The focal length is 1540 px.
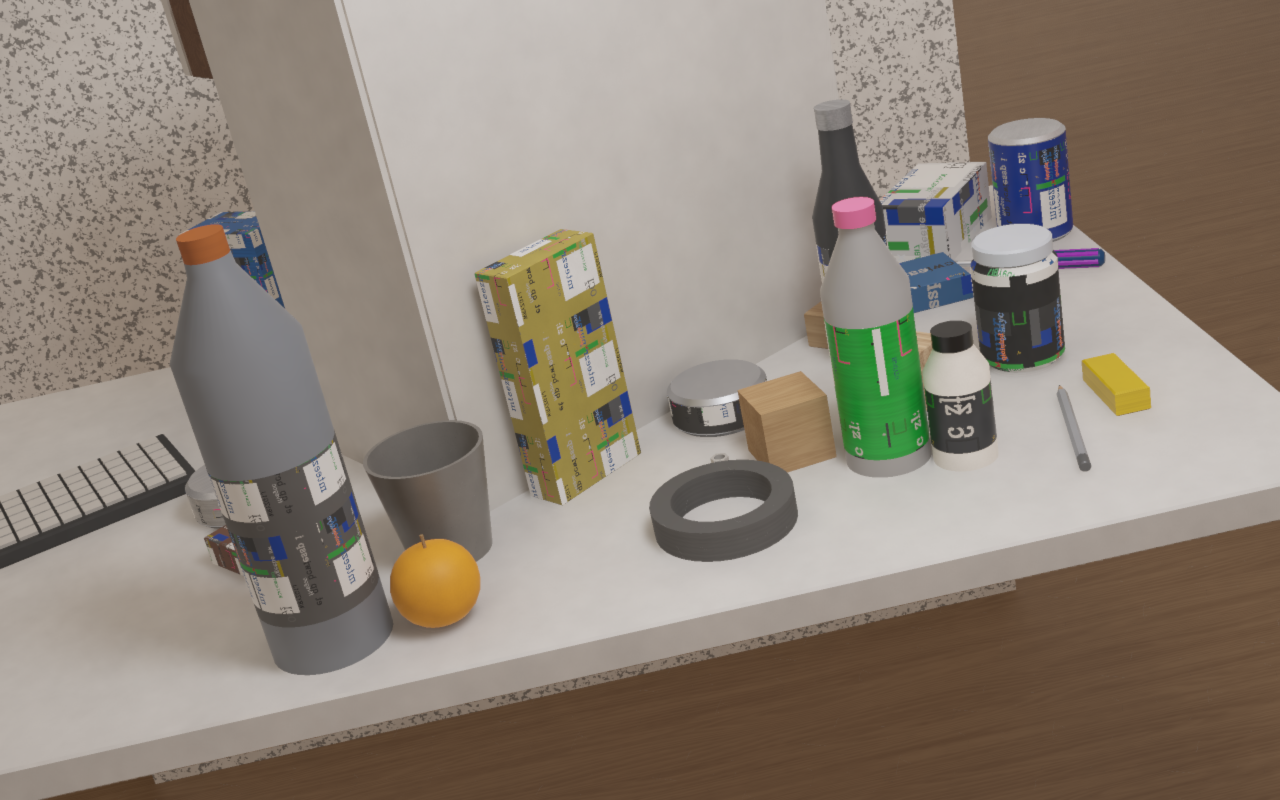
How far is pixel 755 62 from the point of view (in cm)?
131.7

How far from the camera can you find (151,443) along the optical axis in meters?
1.457

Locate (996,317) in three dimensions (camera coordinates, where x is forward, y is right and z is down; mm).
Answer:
(1255, 291, -67)

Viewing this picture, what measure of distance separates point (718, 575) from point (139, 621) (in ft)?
1.491

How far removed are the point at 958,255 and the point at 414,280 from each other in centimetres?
62.6

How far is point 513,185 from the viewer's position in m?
1.183

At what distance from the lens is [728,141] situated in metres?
1.316

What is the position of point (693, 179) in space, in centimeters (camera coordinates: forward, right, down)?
(129.9, 4.5, -18.7)

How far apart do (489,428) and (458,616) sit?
0.634 ft

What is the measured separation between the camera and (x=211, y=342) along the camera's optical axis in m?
0.968

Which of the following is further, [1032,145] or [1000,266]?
[1032,145]

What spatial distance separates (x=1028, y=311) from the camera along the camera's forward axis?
1244 mm

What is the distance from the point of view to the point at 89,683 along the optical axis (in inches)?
43.77

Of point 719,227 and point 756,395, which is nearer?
point 756,395

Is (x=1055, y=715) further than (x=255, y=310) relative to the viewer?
Yes

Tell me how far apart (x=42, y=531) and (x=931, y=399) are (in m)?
0.767

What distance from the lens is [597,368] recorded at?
122.1cm
